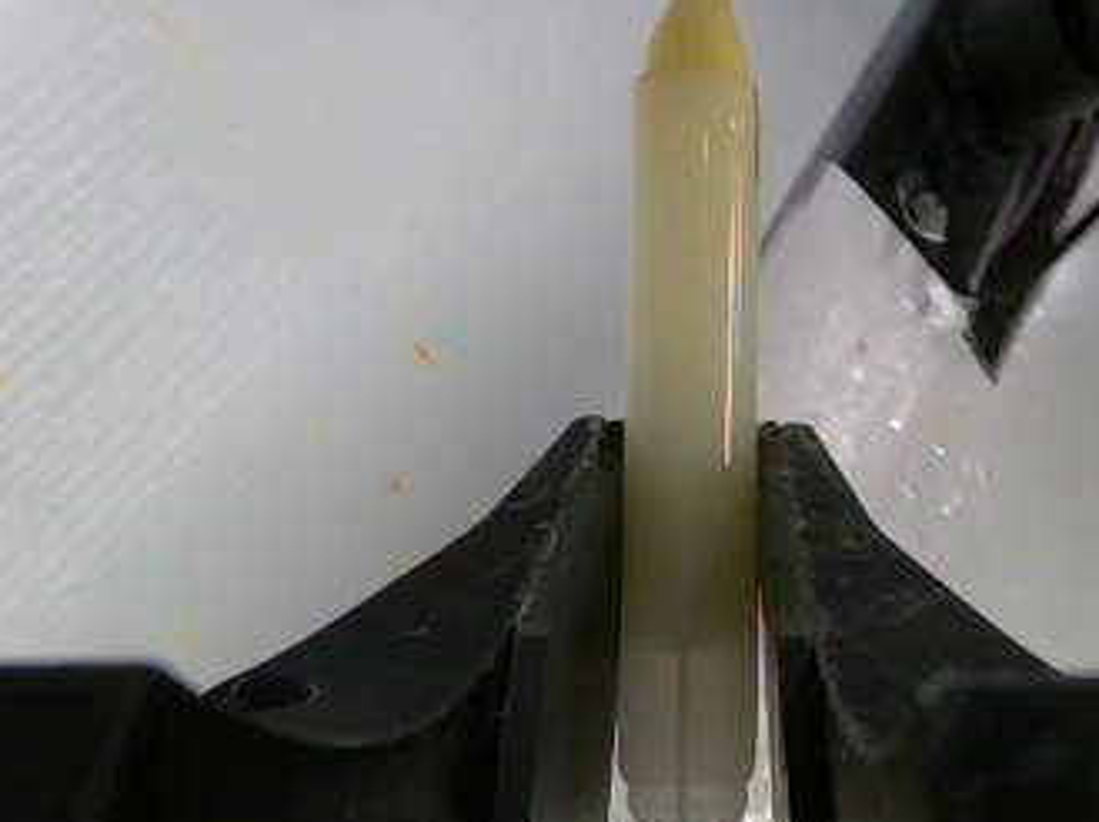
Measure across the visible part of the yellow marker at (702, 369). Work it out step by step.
Actual size ≈ 1.2 cm
Endpoints: (633, 369), (753, 369)
Size in pixels = 753 - 633 = 120 px
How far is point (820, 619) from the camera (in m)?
0.087
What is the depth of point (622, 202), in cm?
41.8
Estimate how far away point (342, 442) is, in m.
0.335
